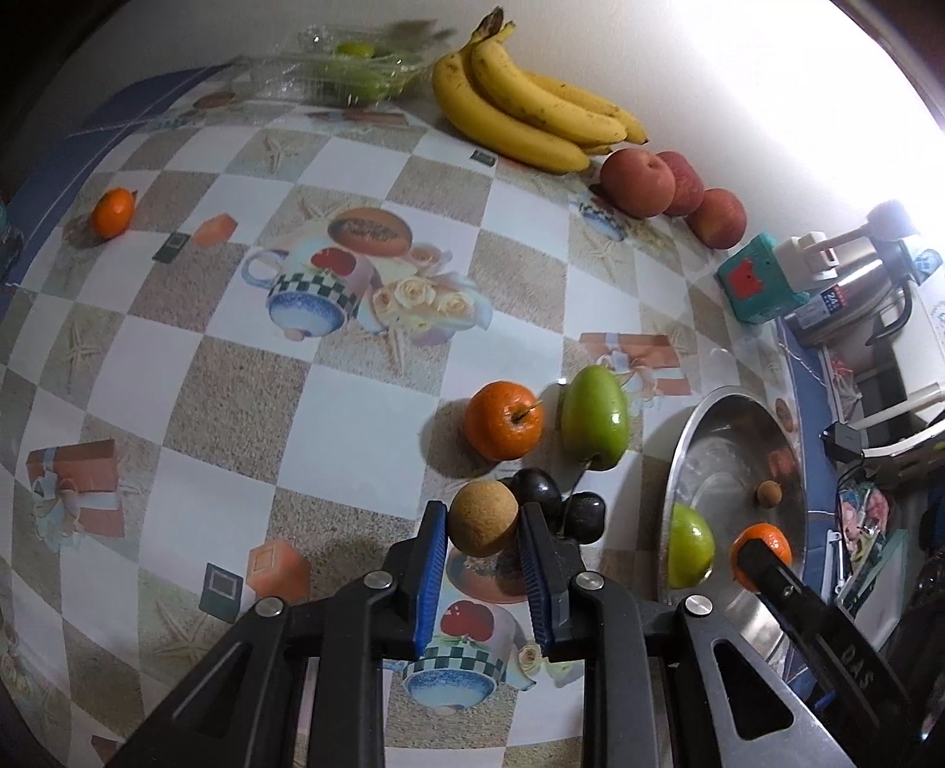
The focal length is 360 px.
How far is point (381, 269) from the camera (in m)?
0.189
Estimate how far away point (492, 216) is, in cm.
22.6
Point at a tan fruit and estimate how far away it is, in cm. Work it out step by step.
Position in the image: (483, 517)
Opposite edges: (480, 558), (485, 480)
Span in pixels = √((485 − 480)² + (558 − 480)²) = 78 px
Real span ≈ 2.7 cm
Distance = focal length × real span / span in pixels = 360 × 2.7 / 78 = 12.5 cm
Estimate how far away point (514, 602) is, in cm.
16.3
